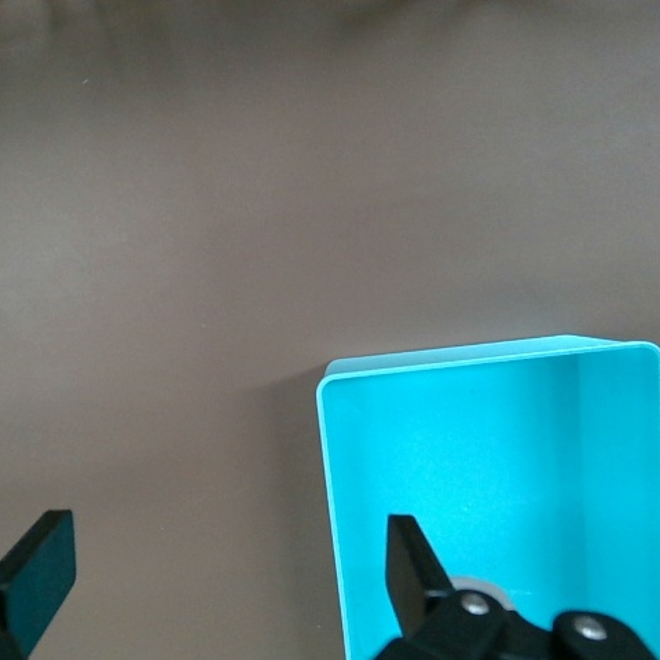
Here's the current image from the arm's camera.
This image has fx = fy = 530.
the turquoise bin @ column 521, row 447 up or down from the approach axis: down
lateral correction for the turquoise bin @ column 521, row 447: right
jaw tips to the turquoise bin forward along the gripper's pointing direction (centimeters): 29.4
